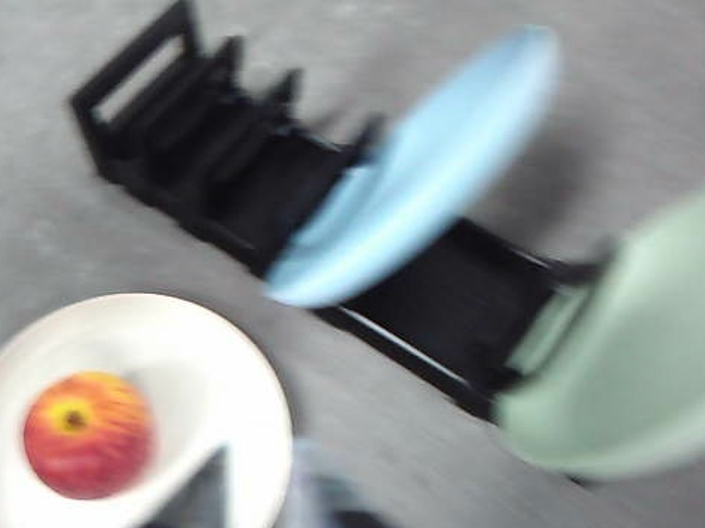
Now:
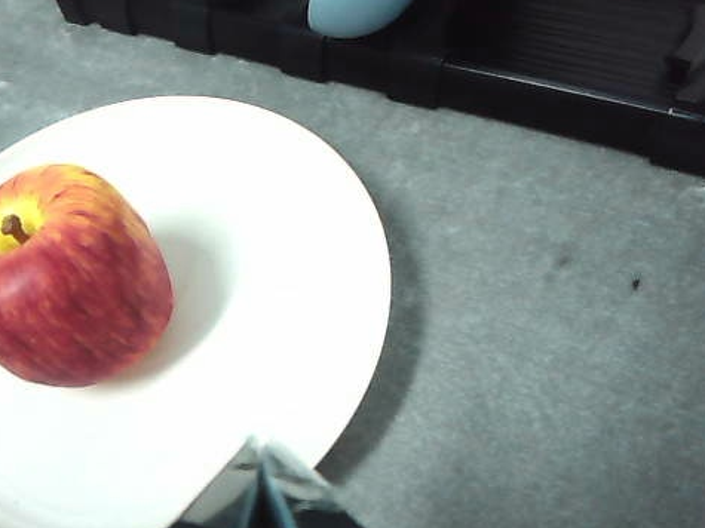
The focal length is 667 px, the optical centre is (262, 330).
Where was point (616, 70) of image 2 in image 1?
[453, 331]
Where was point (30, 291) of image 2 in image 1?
[80, 467]
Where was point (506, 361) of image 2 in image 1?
hidden
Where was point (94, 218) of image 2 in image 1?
[124, 426]
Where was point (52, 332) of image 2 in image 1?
[89, 487]
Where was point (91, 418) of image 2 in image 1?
[96, 515]
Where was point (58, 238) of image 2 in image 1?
[102, 438]
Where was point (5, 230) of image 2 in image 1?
[68, 419]
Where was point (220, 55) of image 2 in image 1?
[207, 243]
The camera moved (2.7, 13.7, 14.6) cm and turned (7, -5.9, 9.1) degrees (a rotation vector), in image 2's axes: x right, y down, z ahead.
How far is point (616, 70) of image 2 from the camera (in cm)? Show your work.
Same point in image 1: (453, 331)
Lens distortion: small
With the camera's turn undone = (453, 331) rotated by (-7, 5.9, -9.1) degrees = (535, 377)
Disparity in y = 377 − 70 = 307 px
Pixels from centre = 377 − 330 = 47 px
Depth = (focal length × move down − pixels from centre × move ahead) / disparity = (667 × 13.7 − 47 × 14.6) / 307 = (9137.9 − 686.2) / 307 = 8451.7 / 307 = 27.5 cm
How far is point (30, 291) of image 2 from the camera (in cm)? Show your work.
Same point in image 1: (80, 467)
Lens distortion: small
With the camera's turn undone = (80, 467) rotated by (-7, 5.9, -9.1) degrees = (177, 573)
Disparity in y = 573 − 291 = 282 px
Pixels from centre = 573 − 330 = 243 px
Depth = (focal length × move down − pixels from centre × move ahead) / disparity = (667 × 13.7 − 243 × 14.6) / 282 = (9137.9 − 3547.8) / 282 = 5590.1 / 282 = 19.8 cm
